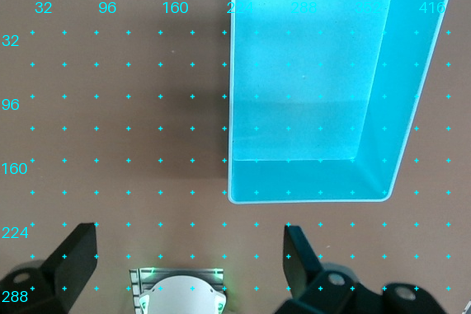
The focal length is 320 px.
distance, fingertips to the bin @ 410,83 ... 37 centimeters
